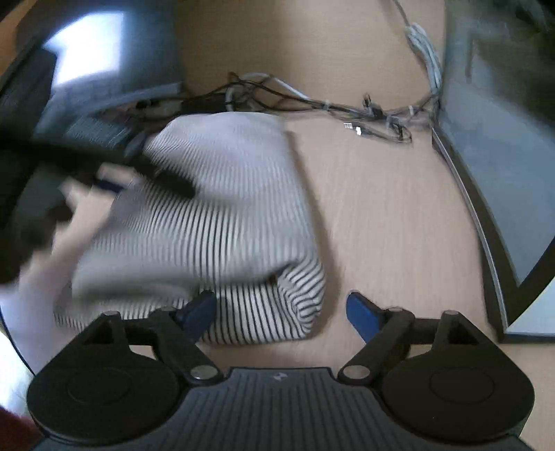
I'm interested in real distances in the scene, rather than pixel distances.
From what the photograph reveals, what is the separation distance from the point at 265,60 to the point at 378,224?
15.02 inches

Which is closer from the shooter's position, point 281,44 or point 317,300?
point 317,300

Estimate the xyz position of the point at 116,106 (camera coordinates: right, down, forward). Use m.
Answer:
(-0.279, -0.217, 0.330)

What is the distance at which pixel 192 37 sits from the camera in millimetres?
398

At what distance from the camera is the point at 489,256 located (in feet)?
0.63

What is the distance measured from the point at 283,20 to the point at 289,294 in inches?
18.35

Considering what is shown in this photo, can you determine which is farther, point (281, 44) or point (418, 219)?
point (281, 44)

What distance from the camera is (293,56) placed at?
401 millimetres

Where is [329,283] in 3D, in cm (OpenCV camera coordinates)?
(4.0, 4.1, 22.1)

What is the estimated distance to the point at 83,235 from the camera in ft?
0.89

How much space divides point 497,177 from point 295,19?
41.3 cm

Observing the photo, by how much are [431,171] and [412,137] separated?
9.3 cm

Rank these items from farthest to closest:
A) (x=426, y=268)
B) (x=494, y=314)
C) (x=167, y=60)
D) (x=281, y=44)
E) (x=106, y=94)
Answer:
1. (x=281, y=44)
2. (x=106, y=94)
3. (x=167, y=60)
4. (x=426, y=268)
5. (x=494, y=314)

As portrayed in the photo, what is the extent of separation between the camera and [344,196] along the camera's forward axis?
0.31m

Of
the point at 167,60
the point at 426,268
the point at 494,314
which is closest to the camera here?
the point at 494,314

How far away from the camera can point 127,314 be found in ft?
0.53

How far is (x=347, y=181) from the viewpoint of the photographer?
0.33 meters

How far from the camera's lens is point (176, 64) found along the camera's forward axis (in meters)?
0.27

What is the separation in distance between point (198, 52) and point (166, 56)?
0.21 metres

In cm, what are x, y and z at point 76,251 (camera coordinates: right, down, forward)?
(-25.7, 1.9, 25.0)

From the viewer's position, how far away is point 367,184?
1.072 feet

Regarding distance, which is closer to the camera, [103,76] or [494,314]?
[494,314]

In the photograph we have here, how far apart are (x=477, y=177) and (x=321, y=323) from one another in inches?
9.55
